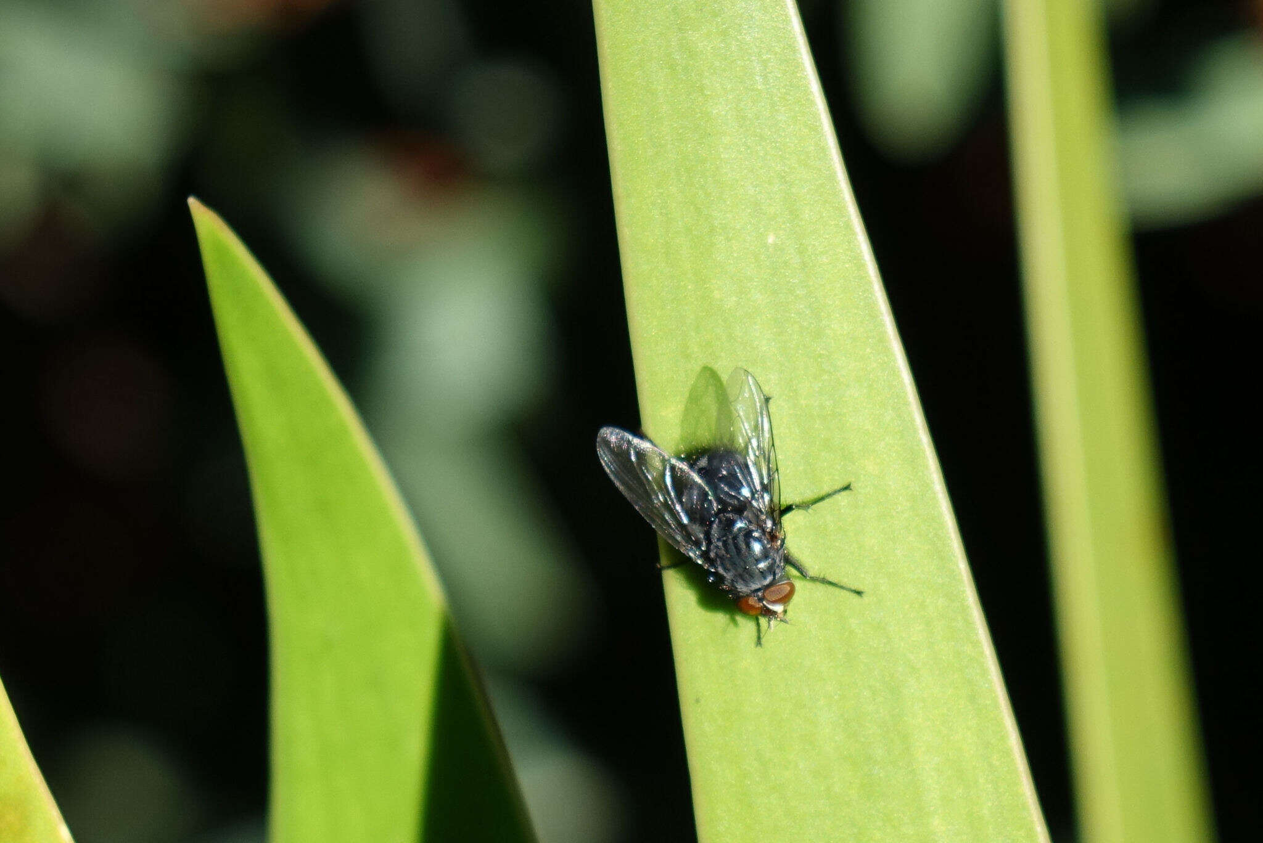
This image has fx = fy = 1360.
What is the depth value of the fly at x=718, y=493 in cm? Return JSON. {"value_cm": 6.4}
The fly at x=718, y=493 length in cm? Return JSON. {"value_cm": 1.1}
